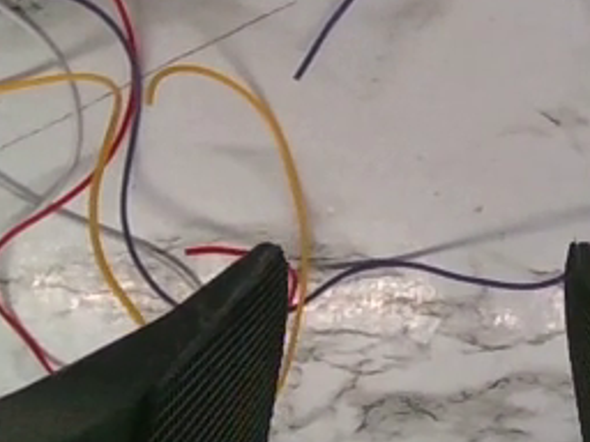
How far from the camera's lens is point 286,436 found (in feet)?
1.008

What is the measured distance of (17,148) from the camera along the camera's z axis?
0.912 feet

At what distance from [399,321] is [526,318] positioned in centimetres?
3.9

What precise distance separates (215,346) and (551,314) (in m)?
0.194

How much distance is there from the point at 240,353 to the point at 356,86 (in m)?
0.153

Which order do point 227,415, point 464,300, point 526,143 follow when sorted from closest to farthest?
point 227,415 → point 526,143 → point 464,300

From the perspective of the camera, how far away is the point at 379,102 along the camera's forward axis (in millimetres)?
256

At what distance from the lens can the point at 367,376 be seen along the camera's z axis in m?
0.293

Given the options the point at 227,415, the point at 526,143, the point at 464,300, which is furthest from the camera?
the point at 464,300

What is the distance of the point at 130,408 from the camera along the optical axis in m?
0.084

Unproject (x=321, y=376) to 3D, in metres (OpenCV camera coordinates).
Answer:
(0.009, 0.049, 0.296)

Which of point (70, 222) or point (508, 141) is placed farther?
point (70, 222)

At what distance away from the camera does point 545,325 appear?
0.909 ft

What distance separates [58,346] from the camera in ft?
0.999

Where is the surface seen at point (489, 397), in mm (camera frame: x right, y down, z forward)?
(63, 57, 291)

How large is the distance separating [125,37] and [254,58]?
0.036m

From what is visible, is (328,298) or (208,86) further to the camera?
(328,298)

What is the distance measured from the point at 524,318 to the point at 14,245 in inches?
6.19

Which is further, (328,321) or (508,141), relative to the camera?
(328,321)

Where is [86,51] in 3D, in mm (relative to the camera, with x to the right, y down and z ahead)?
(-58, -48, 263)

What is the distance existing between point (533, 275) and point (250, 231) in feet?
0.284

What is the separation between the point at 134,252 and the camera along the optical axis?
0.940ft

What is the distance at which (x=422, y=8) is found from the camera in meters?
0.243
